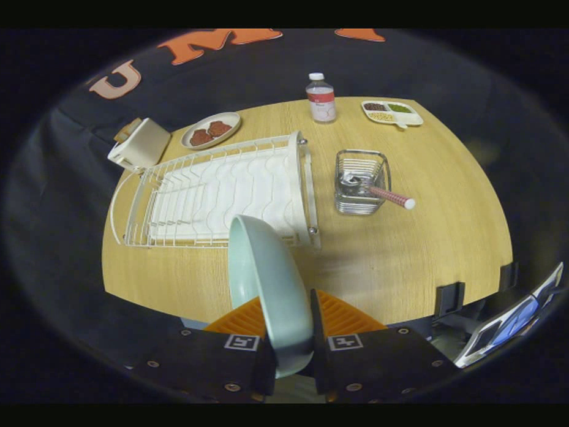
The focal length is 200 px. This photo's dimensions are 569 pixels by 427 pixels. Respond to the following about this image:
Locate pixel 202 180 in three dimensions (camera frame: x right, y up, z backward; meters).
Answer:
(-0.203, 0.096, -0.464)

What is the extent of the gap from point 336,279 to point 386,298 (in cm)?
9.8

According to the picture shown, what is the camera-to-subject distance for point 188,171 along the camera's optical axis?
491 millimetres

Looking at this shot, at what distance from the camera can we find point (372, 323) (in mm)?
86

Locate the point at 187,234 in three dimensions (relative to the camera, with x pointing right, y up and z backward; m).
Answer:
(-0.221, -0.053, -0.416)

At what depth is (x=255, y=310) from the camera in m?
0.11

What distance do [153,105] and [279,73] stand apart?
0.50 metres

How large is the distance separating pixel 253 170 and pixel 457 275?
19.72 inches

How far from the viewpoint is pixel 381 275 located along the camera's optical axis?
0.983 feet

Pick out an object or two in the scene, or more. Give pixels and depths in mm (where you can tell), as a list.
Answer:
- wire basket (361, 193)
- dish rack (218, 195): 435 mm
- plate (267, 290)
- tabletop (413, 259): 296 mm

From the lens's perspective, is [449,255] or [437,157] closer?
[449,255]

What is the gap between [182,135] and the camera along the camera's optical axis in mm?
578

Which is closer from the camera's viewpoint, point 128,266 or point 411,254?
point 411,254

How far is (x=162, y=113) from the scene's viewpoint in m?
0.60

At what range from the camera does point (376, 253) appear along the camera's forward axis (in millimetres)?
319

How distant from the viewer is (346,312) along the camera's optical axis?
0.333 feet

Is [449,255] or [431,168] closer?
[449,255]

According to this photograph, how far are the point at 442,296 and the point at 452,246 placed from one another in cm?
11.5
